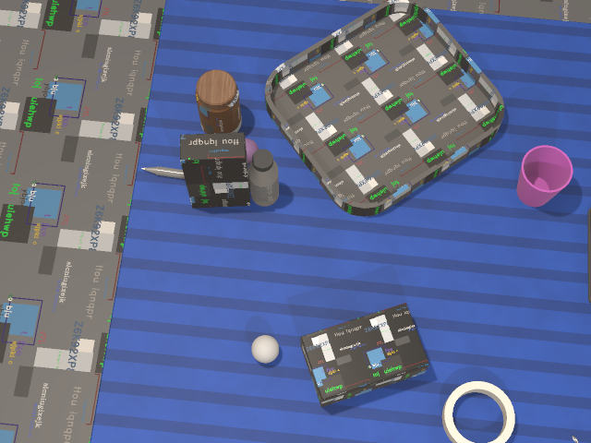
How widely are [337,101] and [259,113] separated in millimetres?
124

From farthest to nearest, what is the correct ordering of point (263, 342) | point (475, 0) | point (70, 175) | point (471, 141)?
point (475, 0) > point (70, 175) > point (471, 141) > point (263, 342)

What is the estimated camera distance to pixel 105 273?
7.627ft

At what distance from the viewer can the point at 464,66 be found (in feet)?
5.339

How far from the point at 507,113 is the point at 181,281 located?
0.578 metres

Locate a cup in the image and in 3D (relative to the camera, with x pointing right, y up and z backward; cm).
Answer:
[543, 174], at (38.0, 7.1, -156.0)

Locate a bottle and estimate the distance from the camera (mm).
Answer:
(263,178), 1462 mm

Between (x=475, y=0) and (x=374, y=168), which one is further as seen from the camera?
(x=475, y=0)

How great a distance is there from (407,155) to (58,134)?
114.4 centimetres

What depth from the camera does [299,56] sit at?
1.606 meters

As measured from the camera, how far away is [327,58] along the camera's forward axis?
1.642 meters

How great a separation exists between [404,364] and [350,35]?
55.7 centimetres

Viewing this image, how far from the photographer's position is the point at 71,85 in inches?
98.11

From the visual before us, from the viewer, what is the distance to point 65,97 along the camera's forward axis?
2.480 metres

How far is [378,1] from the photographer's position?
257.8 cm

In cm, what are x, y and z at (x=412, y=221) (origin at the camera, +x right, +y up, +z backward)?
(17.8, 0.1, -154.9)

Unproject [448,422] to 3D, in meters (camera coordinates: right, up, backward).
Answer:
(0.213, -0.280, -1.419)

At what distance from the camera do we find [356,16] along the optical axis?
1673 millimetres

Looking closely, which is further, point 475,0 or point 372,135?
point 475,0
